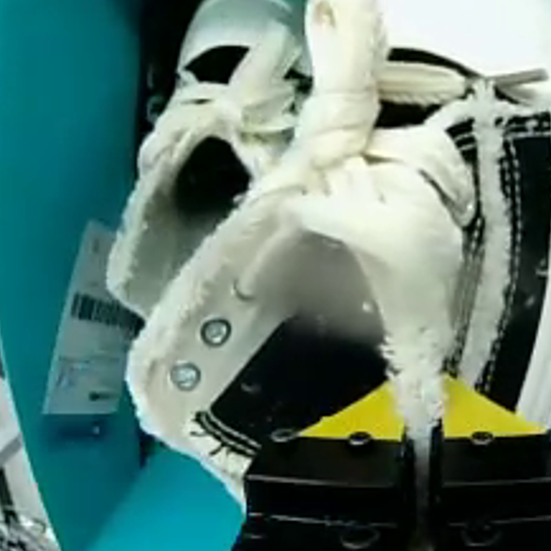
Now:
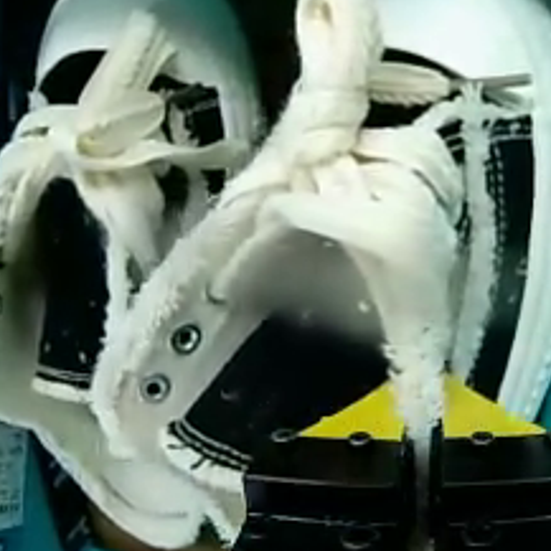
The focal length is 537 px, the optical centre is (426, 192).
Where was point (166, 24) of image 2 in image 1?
[294, 32]
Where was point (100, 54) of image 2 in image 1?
[244, 49]
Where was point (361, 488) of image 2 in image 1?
on the gripper
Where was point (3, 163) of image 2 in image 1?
[168, 122]
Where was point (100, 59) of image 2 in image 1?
[245, 53]
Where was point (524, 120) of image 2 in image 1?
[542, 117]
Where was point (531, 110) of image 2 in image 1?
moved
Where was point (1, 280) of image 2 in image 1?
[157, 206]
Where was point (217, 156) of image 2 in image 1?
hidden
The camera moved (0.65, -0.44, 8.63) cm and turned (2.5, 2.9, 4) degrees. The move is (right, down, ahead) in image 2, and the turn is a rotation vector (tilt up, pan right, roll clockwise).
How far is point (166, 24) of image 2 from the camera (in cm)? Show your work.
Same point in image 1: (294, 32)
Lens distortion: too large to triangulate
Estimated depth ≈ 15.8 cm
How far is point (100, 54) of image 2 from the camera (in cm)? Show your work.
Same point in image 1: (244, 49)
Lens distortion: too large to triangulate
Estimated depth ≈ 15.7 cm
